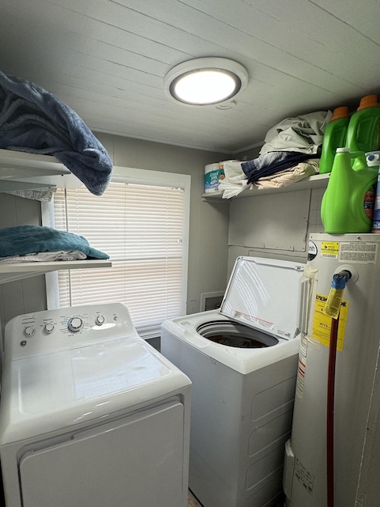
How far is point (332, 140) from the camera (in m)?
1.47
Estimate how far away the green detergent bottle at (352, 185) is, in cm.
116.7
